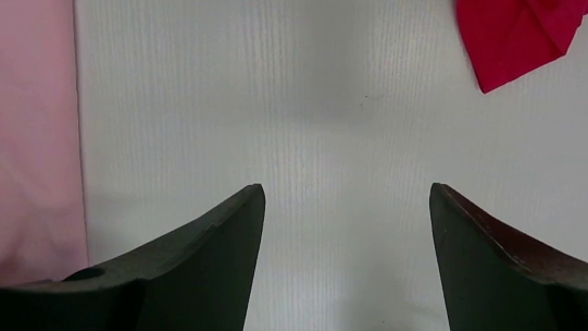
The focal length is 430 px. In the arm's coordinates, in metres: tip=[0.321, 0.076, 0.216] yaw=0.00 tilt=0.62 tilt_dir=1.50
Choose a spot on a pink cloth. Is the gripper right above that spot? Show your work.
Pink cloth: pixel (41, 216)
Where the gripper would land: (335, 97)
Gap right in the image ≈ -0.254 m
Gap up in the image ≈ -0.099 m
Image right, in the arm's axes = (cos(yaw), sin(yaw)) = (cos(0.00), sin(0.00)) = (1.000, 0.000)
Image up, in the arm's axes = (-sin(yaw), cos(yaw)) = (0.000, 1.000)
Move = gap right · image right + gap up · image up = -0.254 · (1.000, 0.000) + (-0.099) · (0.000, 1.000) = (-0.254, -0.099) m
Goal = tip + move = (0.321, 0.076) + (-0.254, -0.099) = (0.067, -0.023) m
Distance to move = √((-0.254)² + (-0.099)²) = 0.273 m
Lined up (within 0.02 m)? 0.273 ≥ 0.02, so no
